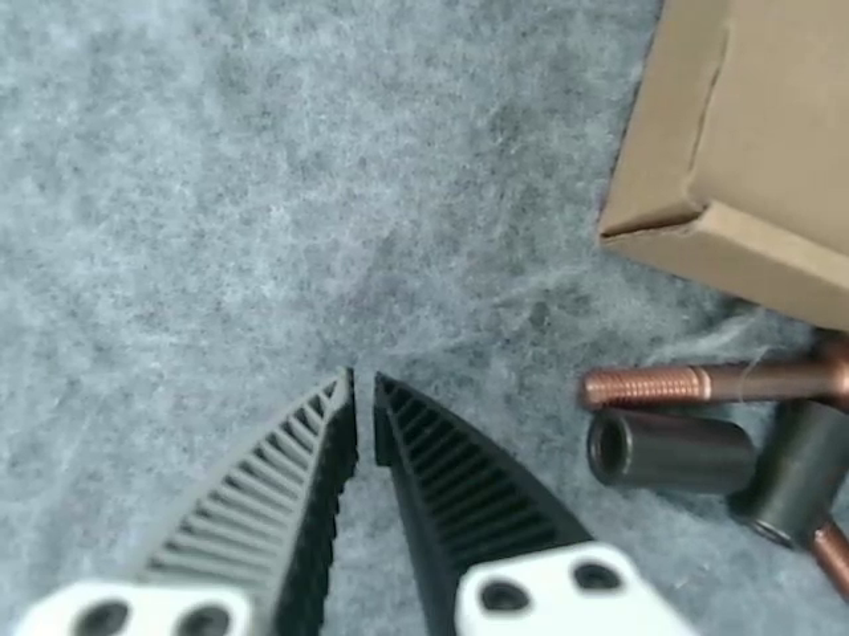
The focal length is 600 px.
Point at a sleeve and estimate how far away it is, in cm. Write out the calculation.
Location: (670, 453)
Edge pixels: (587, 444), (755, 462)
Apparent span = √((755 − 587)² + (462 − 444)²) = 169 px
True span ≈ 3.7 cm
Depth = focal length × true span ÷ apparent span = 600 × 3.7 ÷ 169 = 13.1 cm
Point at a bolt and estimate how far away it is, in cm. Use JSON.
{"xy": [703, 384], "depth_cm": 14.3}
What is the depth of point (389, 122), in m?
0.14
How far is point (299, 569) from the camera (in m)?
0.08
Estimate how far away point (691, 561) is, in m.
0.15
